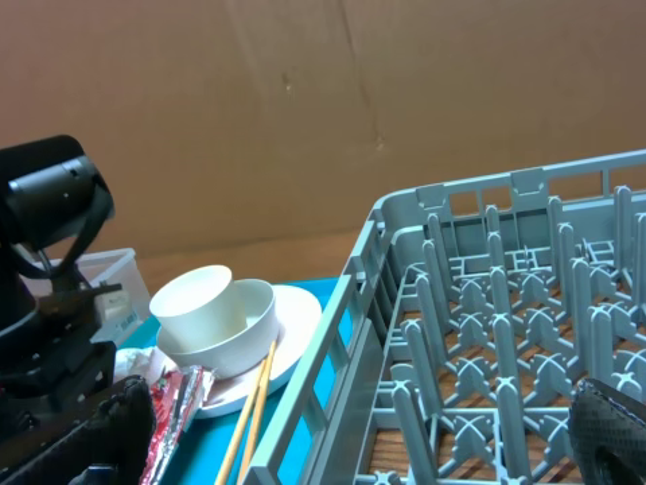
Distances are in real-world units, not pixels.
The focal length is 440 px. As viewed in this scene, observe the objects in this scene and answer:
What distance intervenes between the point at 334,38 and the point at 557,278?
38.6cm

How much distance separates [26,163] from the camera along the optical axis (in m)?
0.285

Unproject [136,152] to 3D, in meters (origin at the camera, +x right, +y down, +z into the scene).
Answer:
(-0.303, -0.147, 0.740)

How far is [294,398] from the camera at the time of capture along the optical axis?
0.228 m

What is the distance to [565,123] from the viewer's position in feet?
1.627

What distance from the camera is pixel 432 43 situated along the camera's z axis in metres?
0.507

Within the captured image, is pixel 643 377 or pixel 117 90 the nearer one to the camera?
pixel 643 377

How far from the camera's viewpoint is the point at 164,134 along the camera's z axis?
2.304ft

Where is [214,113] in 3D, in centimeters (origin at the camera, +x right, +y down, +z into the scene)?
(-15.6, -18.8, 65.3)

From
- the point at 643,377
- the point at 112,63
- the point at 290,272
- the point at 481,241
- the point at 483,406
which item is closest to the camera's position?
the point at 643,377

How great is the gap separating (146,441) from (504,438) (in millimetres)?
197

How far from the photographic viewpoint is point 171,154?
2.349ft

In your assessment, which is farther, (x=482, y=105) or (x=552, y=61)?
(x=482, y=105)

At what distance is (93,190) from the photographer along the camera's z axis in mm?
315

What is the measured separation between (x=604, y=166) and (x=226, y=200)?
535mm

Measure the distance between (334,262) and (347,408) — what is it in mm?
322

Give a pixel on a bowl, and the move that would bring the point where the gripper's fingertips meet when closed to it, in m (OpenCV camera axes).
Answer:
(253,324), offset (-0.068, 0.038, 0.301)

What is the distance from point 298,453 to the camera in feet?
1.042
